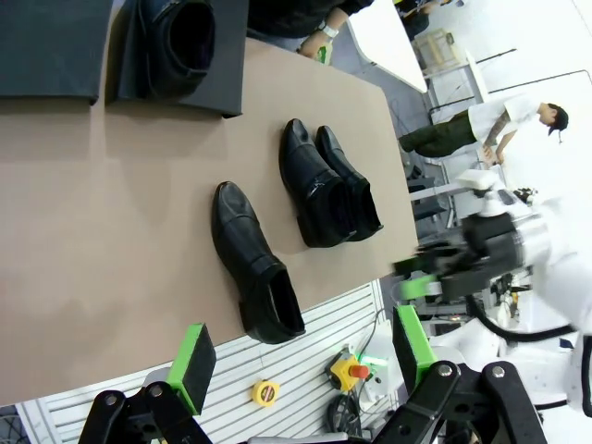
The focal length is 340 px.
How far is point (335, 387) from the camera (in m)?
0.86
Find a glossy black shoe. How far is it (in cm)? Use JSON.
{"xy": [270, 310], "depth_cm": 48.0}
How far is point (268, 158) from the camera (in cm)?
64.6
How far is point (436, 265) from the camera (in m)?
0.43
